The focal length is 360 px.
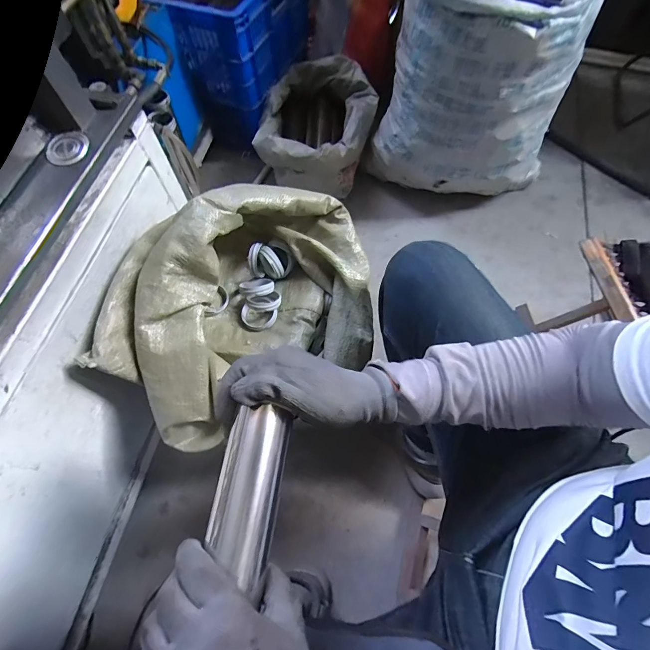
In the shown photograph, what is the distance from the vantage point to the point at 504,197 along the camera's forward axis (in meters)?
1.081

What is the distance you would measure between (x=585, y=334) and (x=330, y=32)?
4.215ft

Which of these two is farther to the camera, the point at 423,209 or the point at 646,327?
the point at 423,209

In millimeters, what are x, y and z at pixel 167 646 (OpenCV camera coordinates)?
(-98, 201, 226)

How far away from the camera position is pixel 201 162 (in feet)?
3.882

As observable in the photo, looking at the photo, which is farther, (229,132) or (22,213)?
(229,132)

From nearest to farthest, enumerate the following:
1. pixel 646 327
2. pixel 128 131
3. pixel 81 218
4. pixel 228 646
pixel 228 646 < pixel 646 327 < pixel 81 218 < pixel 128 131

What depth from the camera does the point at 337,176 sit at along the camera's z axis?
1061 millimetres

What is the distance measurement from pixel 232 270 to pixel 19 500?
0.430 m

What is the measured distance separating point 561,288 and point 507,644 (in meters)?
0.918

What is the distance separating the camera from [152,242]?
1.813 ft

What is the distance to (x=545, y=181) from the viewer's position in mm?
1084

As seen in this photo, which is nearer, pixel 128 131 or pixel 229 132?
pixel 128 131

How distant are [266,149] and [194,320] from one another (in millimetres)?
650

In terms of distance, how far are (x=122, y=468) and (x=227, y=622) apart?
21.11 inches

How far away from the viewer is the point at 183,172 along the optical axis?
34.47 inches

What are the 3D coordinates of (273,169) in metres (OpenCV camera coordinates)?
(-0.147, -0.449, 1.044)

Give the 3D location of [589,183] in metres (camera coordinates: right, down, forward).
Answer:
(0.799, -0.426, 1.093)

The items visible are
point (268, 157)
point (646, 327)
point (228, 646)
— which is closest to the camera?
point (228, 646)

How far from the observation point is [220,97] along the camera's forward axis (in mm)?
1065

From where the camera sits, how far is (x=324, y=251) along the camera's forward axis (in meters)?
0.596

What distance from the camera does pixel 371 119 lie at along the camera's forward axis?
1028 mm

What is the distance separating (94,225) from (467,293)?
497 millimetres
